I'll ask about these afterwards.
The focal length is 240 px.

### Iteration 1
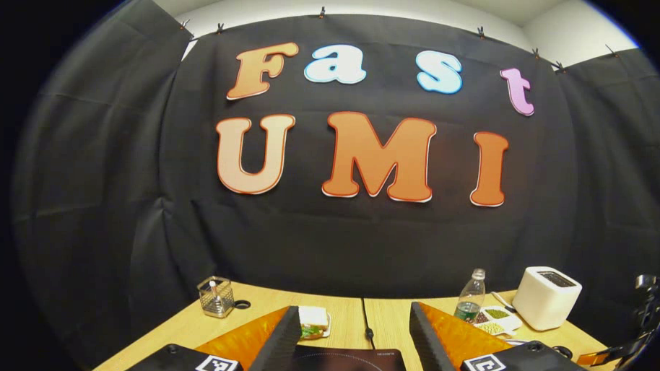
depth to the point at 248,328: 10.0 centimeters
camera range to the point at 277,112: 76.4 centimeters
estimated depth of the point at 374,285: 73.9 centimeters

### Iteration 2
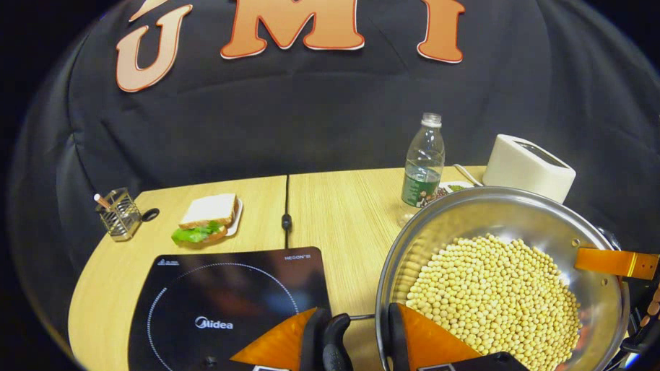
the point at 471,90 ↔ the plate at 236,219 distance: 70.1 centimeters
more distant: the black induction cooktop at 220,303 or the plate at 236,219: the plate
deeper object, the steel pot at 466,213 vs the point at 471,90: the point at 471,90

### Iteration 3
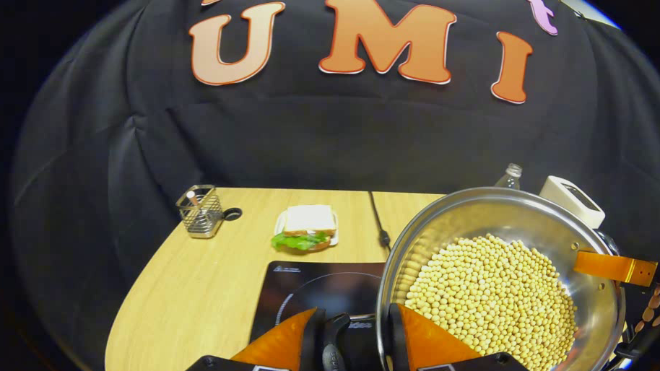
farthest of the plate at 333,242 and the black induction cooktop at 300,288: the plate

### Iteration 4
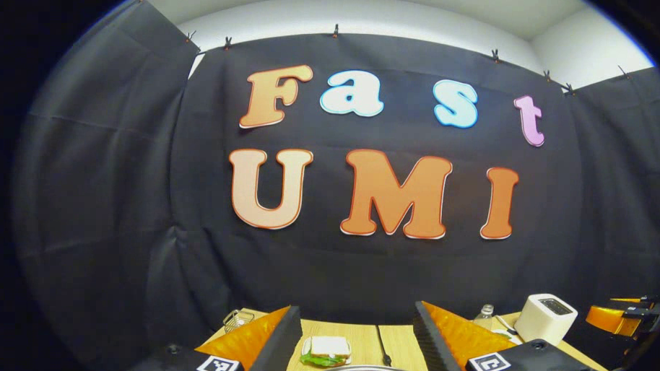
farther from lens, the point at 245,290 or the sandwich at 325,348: the point at 245,290
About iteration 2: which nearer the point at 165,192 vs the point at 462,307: the point at 462,307
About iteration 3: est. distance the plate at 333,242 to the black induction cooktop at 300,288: 17.0 centimeters
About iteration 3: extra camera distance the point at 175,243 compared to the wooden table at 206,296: 13.2 centimeters
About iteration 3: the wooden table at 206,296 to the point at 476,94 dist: 86.7 centimeters
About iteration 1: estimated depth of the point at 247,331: 9.6 centimeters
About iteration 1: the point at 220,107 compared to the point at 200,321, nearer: the point at 200,321
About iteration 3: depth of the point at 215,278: 39.0 centimeters
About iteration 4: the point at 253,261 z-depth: 80.0 centimeters
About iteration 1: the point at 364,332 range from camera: 47.7 centimeters
